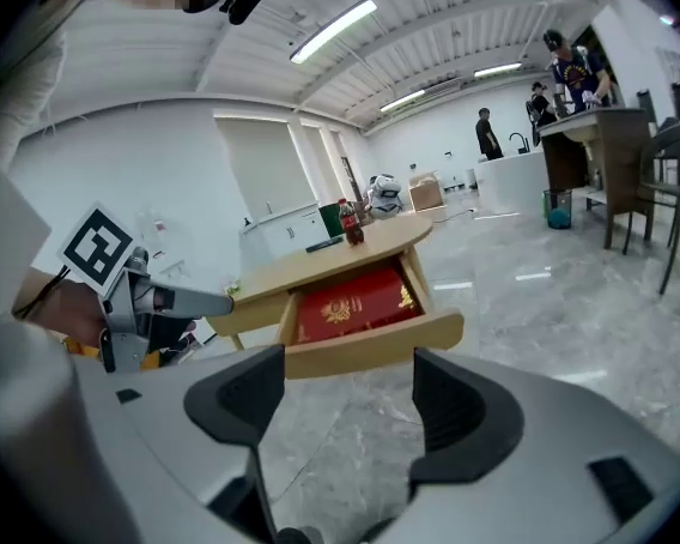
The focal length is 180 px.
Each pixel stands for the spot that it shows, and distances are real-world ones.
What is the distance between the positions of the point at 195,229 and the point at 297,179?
79.24 inches

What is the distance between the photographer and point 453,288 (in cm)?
88.7

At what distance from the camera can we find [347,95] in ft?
9.806

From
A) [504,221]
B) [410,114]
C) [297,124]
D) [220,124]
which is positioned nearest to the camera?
[504,221]

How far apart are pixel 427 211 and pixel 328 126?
3.175m

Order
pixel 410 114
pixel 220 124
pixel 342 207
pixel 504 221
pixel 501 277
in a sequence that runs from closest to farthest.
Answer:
pixel 342 207
pixel 501 277
pixel 504 221
pixel 220 124
pixel 410 114

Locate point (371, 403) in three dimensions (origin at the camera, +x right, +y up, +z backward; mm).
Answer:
(102, -444, -536)

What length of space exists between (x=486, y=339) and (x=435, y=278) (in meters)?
0.547

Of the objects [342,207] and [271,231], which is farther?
[271,231]

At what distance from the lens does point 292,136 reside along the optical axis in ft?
9.616

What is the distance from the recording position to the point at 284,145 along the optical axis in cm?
279.9

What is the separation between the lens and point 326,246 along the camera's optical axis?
78.1 centimetres

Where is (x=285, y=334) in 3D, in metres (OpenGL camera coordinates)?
(-0.131, -0.151, -0.419)

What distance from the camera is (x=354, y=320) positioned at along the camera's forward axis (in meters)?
0.382

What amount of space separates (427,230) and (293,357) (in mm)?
462

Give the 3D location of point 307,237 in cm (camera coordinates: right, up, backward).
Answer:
(-42.3, 43.4, -227.0)

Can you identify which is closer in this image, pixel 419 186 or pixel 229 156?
pixel 229 156

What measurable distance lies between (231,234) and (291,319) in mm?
2001

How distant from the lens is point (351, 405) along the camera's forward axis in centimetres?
55.3

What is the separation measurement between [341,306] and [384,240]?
24.3cm

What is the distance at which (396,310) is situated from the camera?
1.164 ft

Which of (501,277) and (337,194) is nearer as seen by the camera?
(501,277)

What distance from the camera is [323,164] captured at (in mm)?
3601
